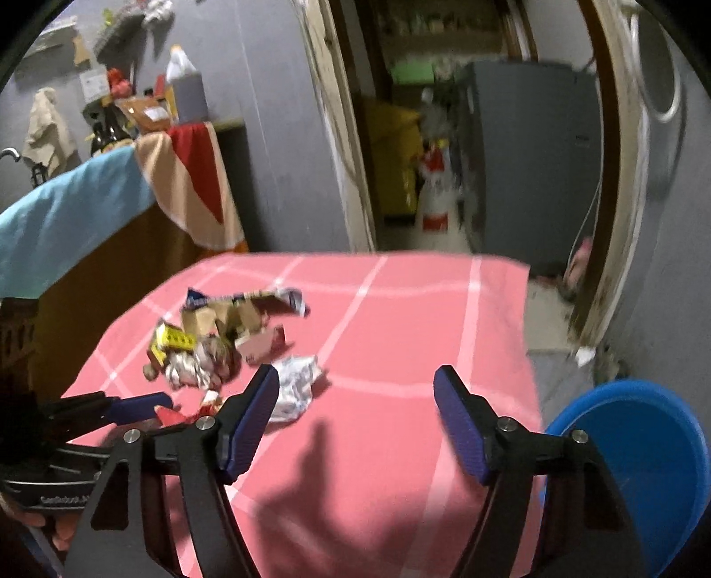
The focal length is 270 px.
What's the camera-distance offset of the spot at pixel (317, 142) beyond the spot at pixel (374, 347) in centimeters? Tell me briefly.
=> Roughly 33.7 cm.
The spot at pixel (429, 148) is how far from the camera in centimeters? Tell me briefly.
=> Roughly 127.6 cm.
Where along the depth axis is the spot at pixel (252, 124), counting from the camera in centimeters? Tell me briefly.
=> 53.2 cm.
